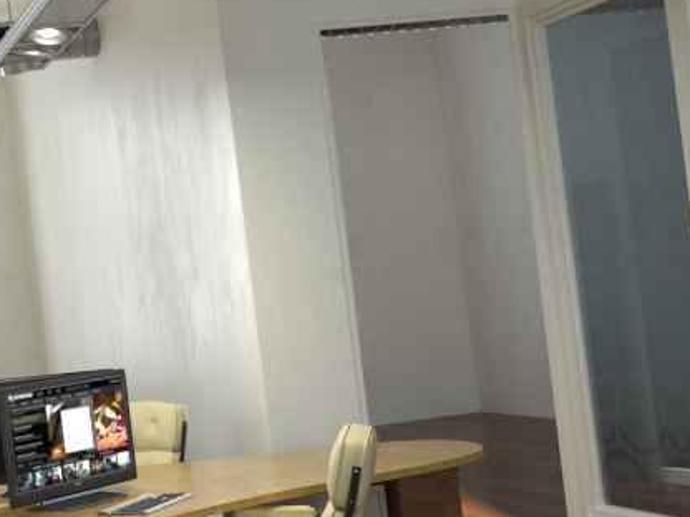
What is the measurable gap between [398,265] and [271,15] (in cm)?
796

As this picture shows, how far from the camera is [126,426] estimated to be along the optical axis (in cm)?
662

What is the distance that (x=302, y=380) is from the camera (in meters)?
8.30

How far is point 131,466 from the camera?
6623 mm

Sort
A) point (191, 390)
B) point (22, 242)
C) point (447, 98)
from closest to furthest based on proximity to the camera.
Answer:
point (191, 390)
point (22, 242)
point (447, 98)

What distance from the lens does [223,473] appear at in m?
6.95

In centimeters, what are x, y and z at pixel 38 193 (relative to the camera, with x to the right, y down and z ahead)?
(-287, -63, 1369)

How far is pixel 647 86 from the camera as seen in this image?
7964 mm

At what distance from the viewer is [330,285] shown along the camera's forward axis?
839cm

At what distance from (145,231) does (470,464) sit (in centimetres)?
353

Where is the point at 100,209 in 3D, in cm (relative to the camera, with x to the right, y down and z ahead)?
(-190, -39, 1140)

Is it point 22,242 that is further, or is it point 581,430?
point 22,242

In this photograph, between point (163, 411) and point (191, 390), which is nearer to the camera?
point (163, 411)

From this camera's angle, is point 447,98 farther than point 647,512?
Yes

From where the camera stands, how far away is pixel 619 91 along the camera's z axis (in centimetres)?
819

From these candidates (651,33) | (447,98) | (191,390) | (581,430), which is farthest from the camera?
(447,98)

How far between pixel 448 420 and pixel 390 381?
718 mm

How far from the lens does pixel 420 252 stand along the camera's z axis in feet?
53.2

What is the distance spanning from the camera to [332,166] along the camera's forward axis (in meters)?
8.44

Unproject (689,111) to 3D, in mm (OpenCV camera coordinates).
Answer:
(1593, -698, 7540)

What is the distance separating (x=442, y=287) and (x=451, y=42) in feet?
8.50

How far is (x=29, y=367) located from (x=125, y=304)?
3.97 meters

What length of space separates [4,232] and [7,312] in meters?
0.81
